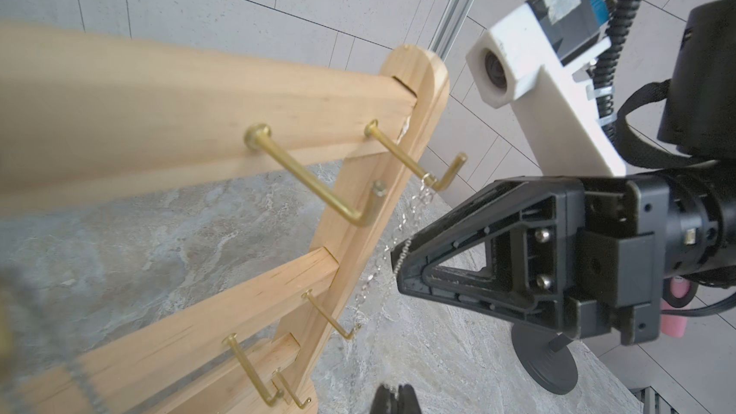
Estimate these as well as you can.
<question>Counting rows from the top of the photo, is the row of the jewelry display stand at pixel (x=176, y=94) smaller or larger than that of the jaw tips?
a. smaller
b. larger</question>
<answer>a. smaller</answer>
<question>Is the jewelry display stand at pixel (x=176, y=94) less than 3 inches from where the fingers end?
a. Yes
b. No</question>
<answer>b. No</answer>
